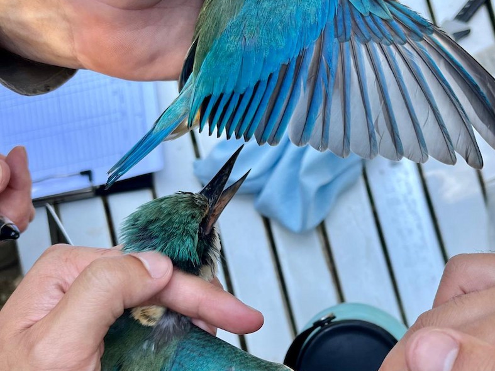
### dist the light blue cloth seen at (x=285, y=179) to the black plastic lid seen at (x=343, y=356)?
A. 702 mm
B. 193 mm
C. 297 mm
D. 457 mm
B

